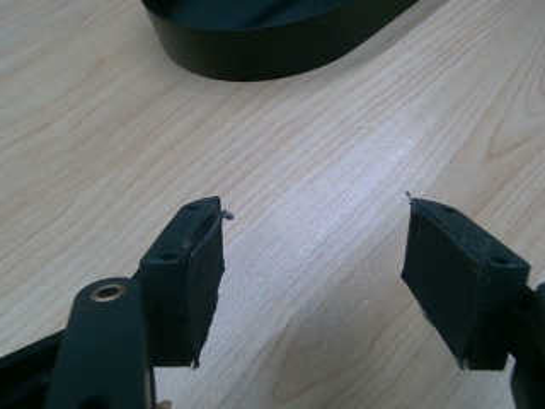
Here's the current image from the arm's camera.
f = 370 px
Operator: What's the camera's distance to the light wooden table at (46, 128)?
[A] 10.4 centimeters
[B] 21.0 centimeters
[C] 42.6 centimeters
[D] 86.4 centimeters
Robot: [B] 21.0 centimeters
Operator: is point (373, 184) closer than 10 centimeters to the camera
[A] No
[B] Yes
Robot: [A] No
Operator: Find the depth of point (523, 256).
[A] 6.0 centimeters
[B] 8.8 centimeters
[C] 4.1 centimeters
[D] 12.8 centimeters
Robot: [D] 12.8 centimeters
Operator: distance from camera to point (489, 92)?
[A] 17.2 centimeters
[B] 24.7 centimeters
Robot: [A] 17.2 centimeters
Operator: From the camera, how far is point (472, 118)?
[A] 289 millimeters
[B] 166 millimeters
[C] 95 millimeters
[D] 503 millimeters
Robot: [B] 166 millimeters
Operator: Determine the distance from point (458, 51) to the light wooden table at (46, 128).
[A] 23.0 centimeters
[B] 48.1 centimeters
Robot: [A] 23.0 centimeters
